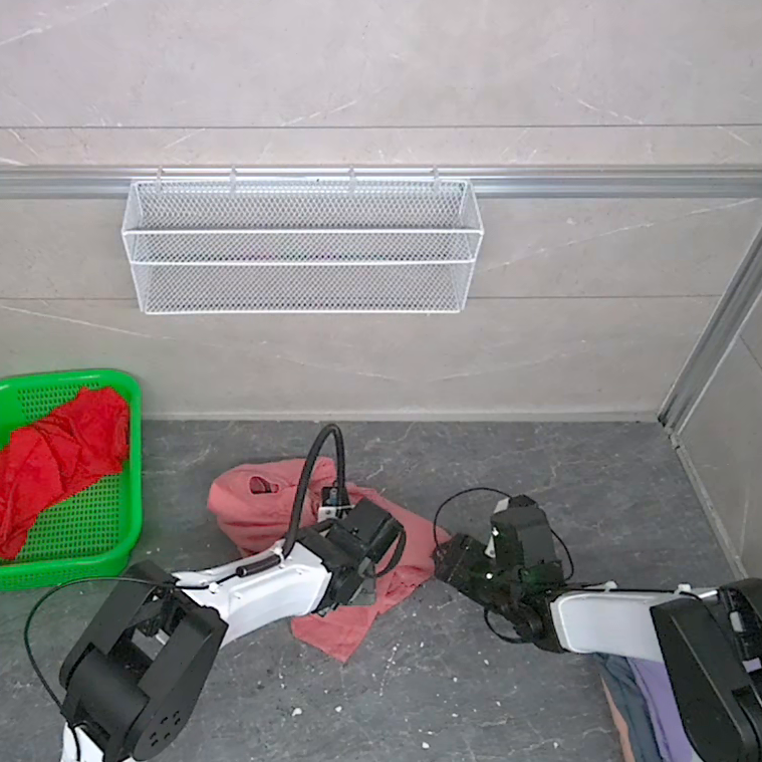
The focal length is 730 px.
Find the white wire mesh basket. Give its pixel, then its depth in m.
(214, 254), 0.898 m
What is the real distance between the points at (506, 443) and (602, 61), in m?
0.555
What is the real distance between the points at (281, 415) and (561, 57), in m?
0.644
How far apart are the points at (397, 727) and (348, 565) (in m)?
0.285
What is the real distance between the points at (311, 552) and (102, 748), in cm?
26.6
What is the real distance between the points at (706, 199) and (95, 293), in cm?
84.7
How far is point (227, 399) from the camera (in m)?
1.244
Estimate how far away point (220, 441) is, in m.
1.198
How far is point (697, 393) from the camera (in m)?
1.203
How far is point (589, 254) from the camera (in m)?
1.029
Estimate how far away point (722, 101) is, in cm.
87.7
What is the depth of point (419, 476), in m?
1.160
